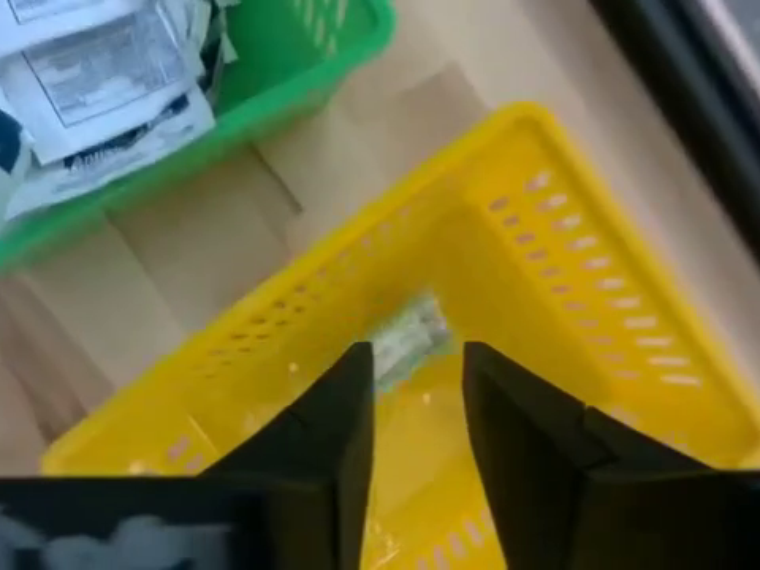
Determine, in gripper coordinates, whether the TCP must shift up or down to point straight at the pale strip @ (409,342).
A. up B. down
B.
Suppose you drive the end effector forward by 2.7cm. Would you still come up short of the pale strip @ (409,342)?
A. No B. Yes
B.
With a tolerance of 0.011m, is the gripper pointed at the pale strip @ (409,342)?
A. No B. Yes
A.
